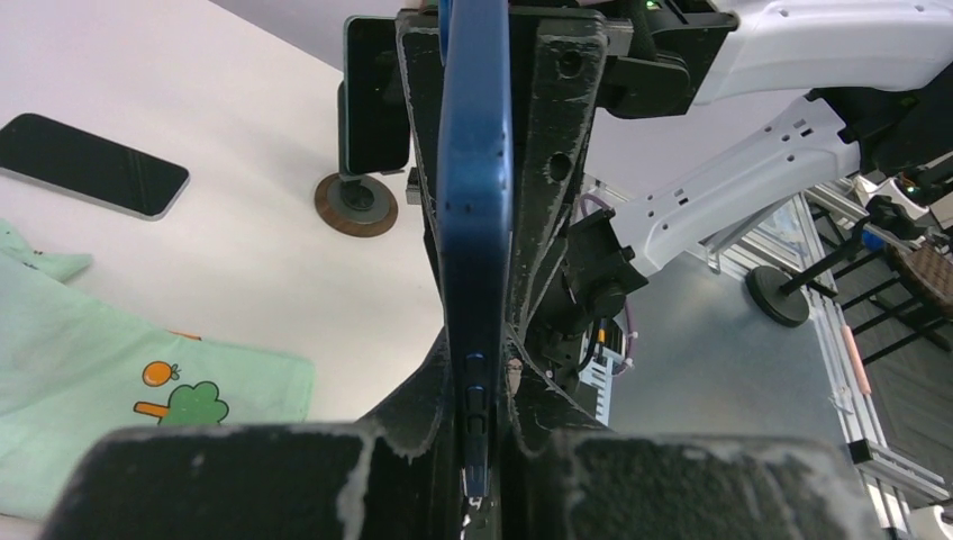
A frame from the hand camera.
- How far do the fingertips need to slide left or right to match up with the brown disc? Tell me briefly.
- For the brown disc: 12.9 centimeters left.
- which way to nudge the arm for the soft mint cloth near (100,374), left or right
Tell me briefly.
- Should be left.
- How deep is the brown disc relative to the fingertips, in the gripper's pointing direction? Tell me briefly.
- 30.0 centimeters.
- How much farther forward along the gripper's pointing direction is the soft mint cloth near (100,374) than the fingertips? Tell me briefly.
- Roughly 8.4 centimeters.
